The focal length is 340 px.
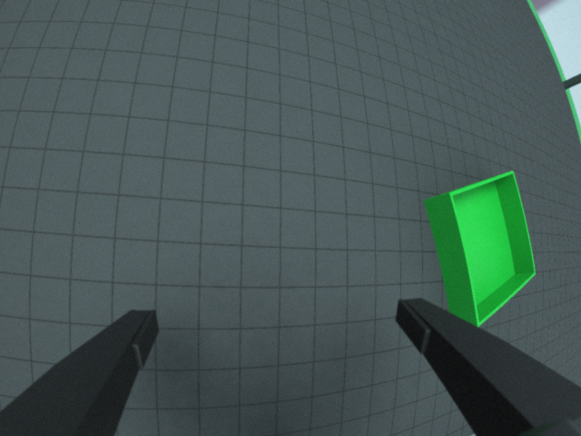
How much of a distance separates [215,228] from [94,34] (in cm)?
14.3

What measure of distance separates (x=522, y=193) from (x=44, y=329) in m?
0.431

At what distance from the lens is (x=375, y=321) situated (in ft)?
0.676

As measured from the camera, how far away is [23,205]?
0.132 metres

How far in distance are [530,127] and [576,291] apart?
250 millimetres

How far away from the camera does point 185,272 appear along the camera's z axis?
6.43 inches

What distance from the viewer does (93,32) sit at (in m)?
0.159

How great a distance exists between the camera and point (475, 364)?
0.077 m

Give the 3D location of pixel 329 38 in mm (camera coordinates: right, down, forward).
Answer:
(32, -136, 230)

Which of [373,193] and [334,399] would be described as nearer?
[334,399]

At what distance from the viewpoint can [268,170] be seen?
0.628ft

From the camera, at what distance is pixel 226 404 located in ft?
0.525

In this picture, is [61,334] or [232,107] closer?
[61,334]

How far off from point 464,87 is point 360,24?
0.131 m

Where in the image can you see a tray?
(485,243)

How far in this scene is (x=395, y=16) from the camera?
27.3 centimetres

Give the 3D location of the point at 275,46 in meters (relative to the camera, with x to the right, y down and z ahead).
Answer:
(-0.008, -0.116, 0.209)
